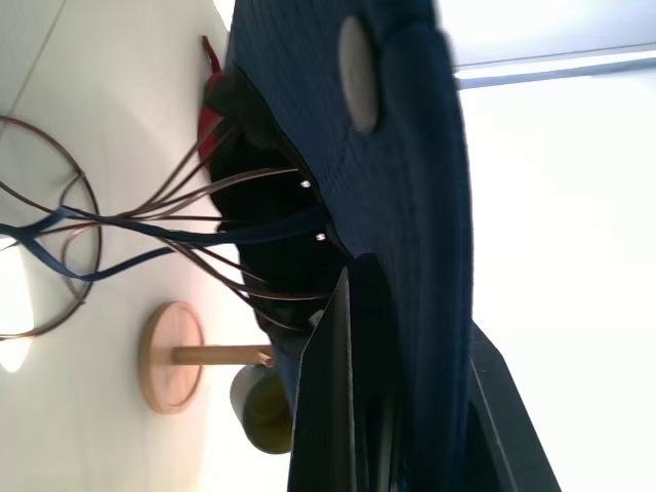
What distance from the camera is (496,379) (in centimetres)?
6.4

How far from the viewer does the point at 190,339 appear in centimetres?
51.6

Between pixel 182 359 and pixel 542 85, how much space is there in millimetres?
950

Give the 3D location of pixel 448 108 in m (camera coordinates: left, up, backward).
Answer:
(-0.017, 0.019, -0.055)

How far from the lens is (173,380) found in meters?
0.48

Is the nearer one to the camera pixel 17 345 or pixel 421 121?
pixel 421 121

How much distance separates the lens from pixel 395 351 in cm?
6.6

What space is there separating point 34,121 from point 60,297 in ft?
0.48

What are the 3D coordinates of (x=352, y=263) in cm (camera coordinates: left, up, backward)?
(-0.6, -0.4, -8.4)

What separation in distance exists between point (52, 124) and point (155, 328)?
8.97 inches

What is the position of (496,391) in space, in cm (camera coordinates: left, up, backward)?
(-2.7, -2.3, -6.2)

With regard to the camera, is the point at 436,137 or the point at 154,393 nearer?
the point at 436,137

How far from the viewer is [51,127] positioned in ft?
1.12

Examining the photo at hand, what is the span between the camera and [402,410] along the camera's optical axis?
6.4 cm

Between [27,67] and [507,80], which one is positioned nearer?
[27,67]

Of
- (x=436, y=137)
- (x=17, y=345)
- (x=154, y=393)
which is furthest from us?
(x=154, y=393)

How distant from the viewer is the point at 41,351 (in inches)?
12.24

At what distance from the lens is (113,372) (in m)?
0.39

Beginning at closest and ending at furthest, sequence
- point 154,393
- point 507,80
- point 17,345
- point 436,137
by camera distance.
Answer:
point 436,137 → point 17,345 → point 154,393 → point 507,80

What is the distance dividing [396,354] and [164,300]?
0.47 meters

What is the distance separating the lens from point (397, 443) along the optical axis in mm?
64

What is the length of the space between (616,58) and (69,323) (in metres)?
1.17
